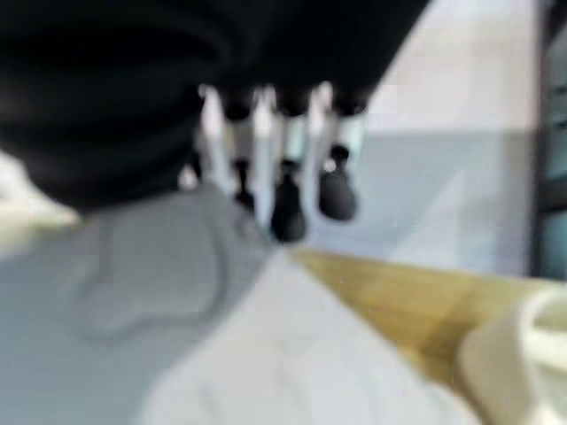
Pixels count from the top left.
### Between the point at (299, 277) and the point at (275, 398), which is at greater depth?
the point at (299, 277)

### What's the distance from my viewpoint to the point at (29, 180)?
8.4 cm

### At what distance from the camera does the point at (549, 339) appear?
11.4 cm

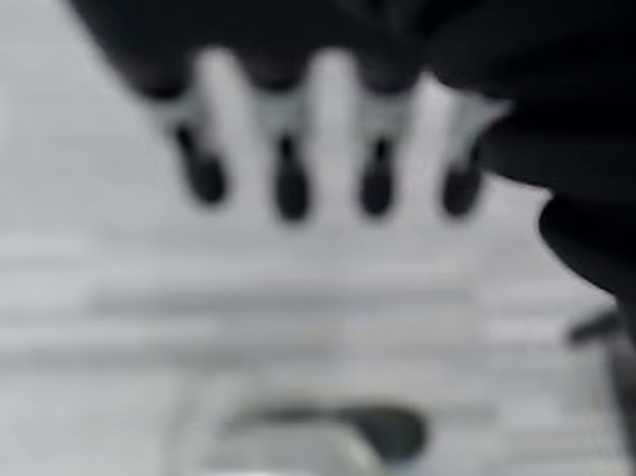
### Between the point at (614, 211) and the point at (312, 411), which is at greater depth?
the point at (312, 411)

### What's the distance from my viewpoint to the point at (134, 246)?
60.8 cm

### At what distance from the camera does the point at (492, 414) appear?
58.0 cm

